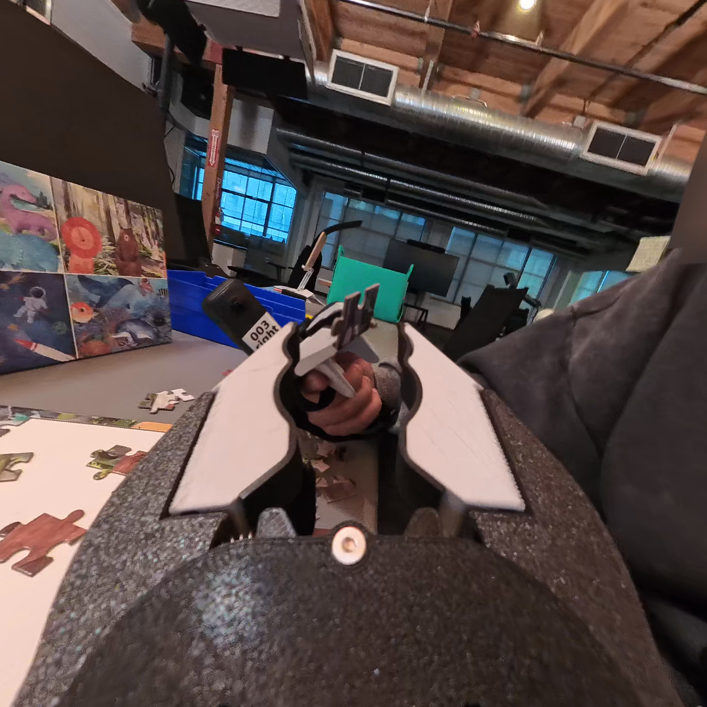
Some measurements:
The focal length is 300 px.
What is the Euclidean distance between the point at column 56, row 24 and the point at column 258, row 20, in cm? ~441.1cm
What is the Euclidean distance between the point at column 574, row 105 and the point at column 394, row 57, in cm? ~202.3cm
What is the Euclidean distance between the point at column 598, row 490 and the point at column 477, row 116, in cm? ~385.8cm
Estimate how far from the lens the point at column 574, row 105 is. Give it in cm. ~316.8cm
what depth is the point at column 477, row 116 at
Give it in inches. ~118.6in
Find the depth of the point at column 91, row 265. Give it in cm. ~39.5cm
